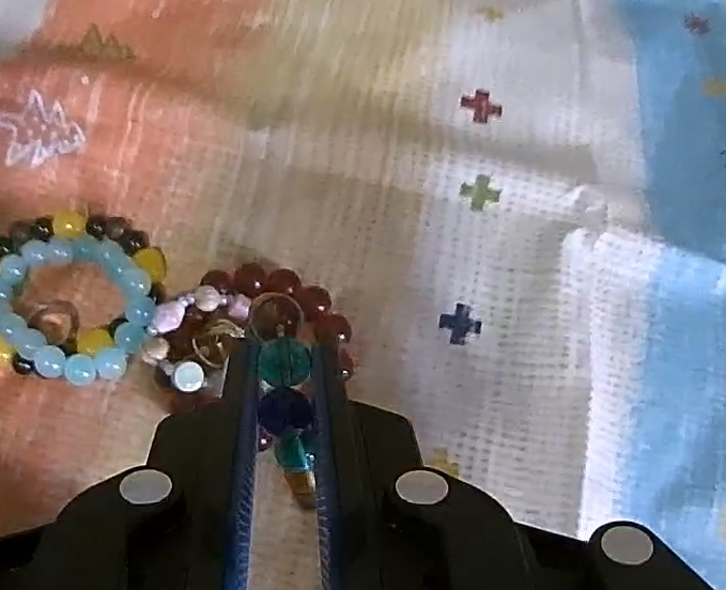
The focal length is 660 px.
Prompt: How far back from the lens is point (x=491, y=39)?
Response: 12 inches

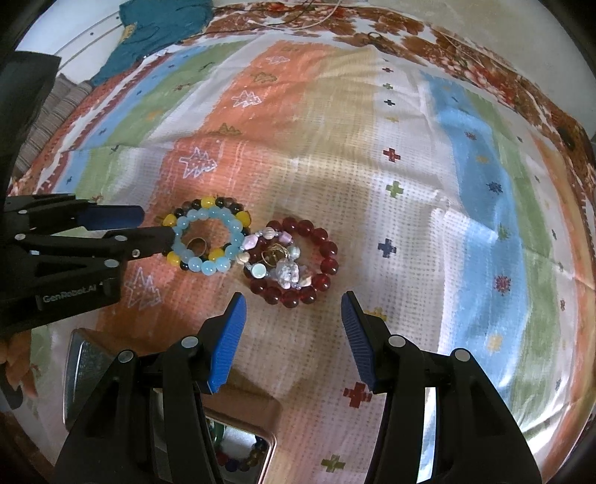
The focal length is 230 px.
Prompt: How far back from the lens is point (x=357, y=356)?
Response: 3 inches

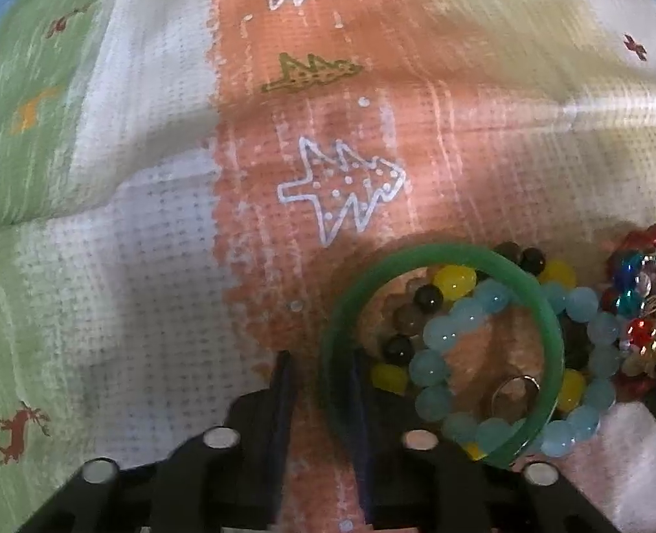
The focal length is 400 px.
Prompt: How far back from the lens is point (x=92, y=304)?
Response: 5 inches

